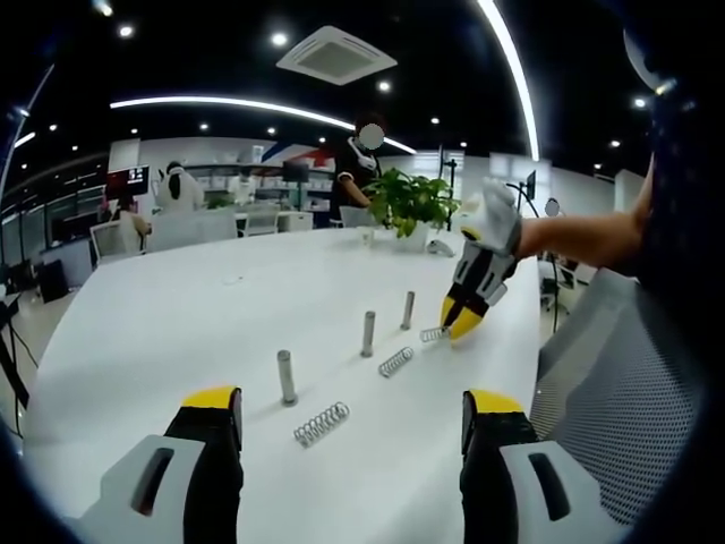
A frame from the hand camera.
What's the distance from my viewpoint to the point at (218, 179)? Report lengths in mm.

3760 mm

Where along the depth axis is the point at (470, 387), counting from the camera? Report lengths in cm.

22.9 cm

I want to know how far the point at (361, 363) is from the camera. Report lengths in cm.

27.2 cm

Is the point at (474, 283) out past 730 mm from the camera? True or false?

false

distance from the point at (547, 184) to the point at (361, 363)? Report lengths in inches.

199.5 in

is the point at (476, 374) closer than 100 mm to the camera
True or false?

false

